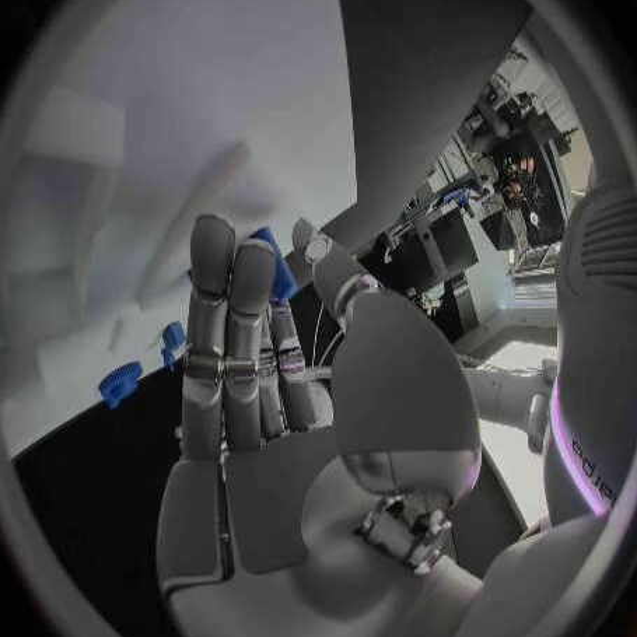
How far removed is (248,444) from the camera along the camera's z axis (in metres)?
0.082

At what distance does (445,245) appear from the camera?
2.848ft

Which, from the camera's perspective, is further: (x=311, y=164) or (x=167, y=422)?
(x=167, y=422)

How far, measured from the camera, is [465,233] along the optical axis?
2.599 ft

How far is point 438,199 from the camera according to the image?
2.616 feet

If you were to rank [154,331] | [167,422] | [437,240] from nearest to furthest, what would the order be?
[154,331] → [167,422] → [437,240]

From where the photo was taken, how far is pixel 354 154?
112 mm

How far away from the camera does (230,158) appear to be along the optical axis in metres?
0.063

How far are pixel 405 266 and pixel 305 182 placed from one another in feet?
3.589

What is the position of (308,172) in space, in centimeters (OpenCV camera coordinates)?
(-0.6, -7.4, 10.5)

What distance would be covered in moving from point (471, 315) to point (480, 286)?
1.253 ft

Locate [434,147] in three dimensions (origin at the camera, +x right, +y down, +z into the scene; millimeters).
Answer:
(134, -160, 158)

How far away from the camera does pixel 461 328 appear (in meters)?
2.250

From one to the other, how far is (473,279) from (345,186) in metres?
3.000

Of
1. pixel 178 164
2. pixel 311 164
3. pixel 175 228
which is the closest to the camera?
pixel 178 164

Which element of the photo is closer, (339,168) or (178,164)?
(178,164)

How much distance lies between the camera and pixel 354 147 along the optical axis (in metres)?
0.109

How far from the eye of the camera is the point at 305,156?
0.089 metres

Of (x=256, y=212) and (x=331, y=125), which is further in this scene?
(x=256, y=212)

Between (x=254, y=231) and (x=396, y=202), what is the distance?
11.68 inches

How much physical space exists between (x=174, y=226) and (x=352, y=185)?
0.144 meters

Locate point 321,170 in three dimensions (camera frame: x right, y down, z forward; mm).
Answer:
(2, -78, 109)

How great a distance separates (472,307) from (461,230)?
6.645ft
